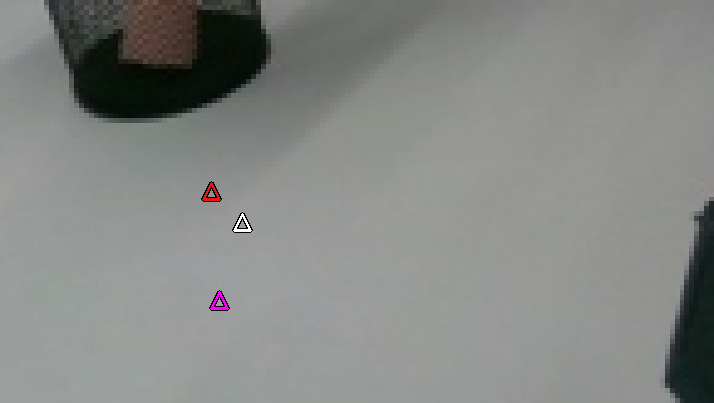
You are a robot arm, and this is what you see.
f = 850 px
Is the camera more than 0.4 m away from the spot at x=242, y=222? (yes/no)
No.
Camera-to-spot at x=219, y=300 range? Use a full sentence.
The distance from the camera to the spot at x=219, y=300 is 0.232 m.
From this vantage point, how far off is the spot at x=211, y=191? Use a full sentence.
The z-distance from the camera to the spot at x=211, y=191 is 0.275 m.
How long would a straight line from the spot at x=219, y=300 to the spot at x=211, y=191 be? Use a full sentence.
The 3D distance between the spot at x=219, y=300 and the spot at x=211, y=191 comes to 0.054 m.
